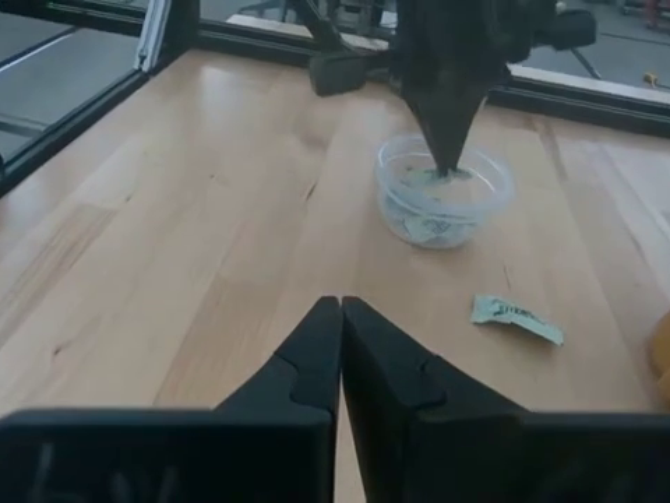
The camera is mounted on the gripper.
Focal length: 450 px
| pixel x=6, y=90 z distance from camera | 213.7 centimeters |
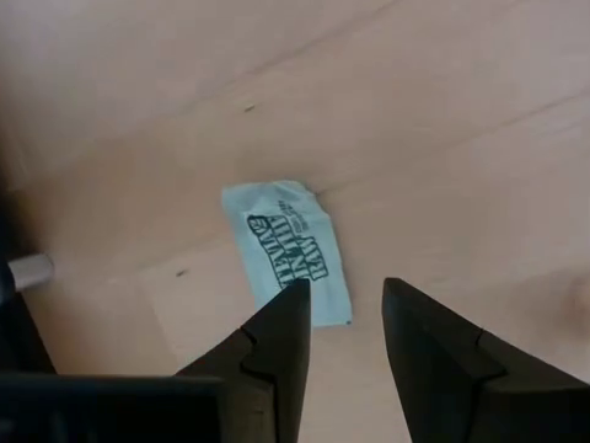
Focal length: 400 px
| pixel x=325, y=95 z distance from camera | 13.4 centimeters |
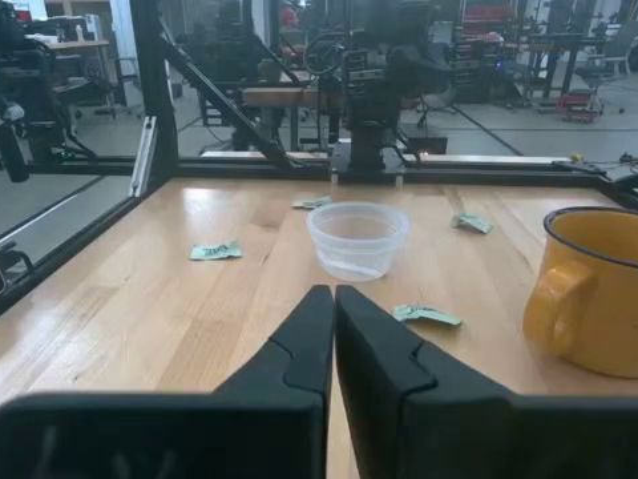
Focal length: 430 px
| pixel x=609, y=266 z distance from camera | 29.6 centimeters |
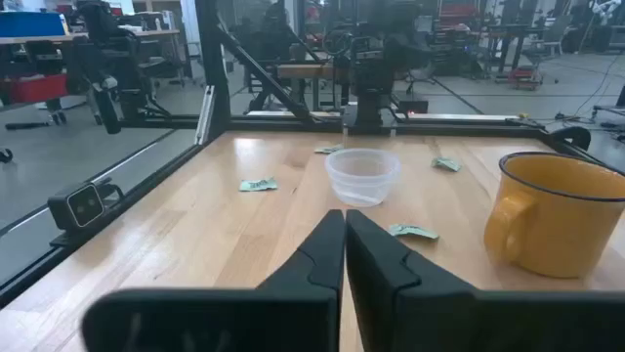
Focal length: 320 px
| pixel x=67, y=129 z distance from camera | 377.4 centimeters |
